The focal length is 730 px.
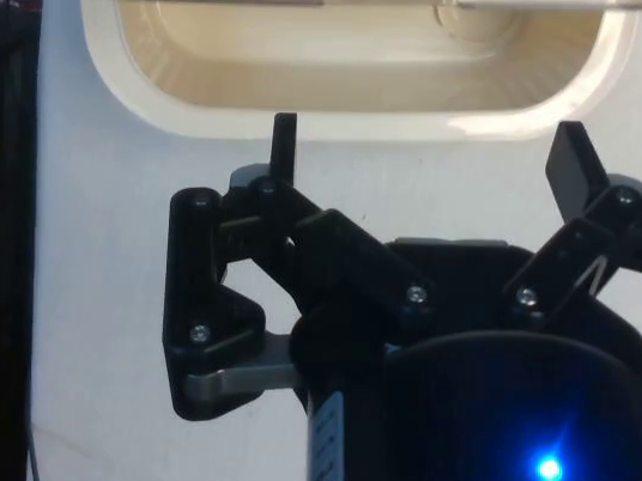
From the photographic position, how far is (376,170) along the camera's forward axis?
649mm

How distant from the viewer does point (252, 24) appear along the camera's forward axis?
0.589 meters

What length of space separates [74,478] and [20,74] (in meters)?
0.799

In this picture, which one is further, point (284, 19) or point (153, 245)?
point (153, 245)

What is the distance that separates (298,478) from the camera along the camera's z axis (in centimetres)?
79.7

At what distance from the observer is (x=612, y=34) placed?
46.7cm

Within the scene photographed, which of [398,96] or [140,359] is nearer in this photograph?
[398,96]

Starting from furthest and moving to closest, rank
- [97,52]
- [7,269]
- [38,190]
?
[7,269] > [38,190] > [97,52]

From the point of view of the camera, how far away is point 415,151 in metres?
0.642

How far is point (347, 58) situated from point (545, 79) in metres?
0.166

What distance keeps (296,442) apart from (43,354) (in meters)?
0.273

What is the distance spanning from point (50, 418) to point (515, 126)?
55.2cm

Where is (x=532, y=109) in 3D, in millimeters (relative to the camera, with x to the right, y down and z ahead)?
(141, -88, 490)

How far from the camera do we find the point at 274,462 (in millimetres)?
787

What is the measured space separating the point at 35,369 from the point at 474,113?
50.2 cm

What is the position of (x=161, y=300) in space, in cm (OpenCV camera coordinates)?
(-15.4, 5.8, 70.0)

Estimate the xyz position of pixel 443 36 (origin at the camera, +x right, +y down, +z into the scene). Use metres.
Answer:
(0.100, -0.167, 0.598)

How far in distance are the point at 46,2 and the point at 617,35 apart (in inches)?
16.87

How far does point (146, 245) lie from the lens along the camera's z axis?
0.675 metres

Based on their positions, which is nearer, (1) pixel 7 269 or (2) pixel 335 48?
(2) pixel 335 48

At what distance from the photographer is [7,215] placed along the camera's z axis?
1411mm

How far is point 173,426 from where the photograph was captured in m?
0.764

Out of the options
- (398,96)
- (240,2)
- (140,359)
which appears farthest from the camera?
(140,359)
